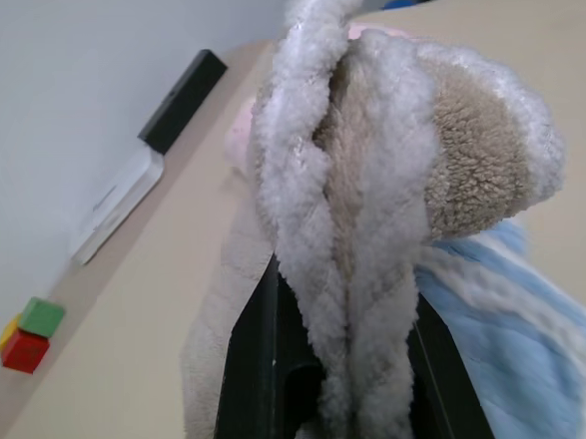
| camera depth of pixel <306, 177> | 6.3 cm. |
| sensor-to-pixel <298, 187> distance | 6.2 cm. |
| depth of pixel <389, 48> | 6.5 cm. |
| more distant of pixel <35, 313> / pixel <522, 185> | Pixel <35, 313>. |
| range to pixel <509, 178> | 7.1 cm. |
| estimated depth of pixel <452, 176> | 7.3 cm. |
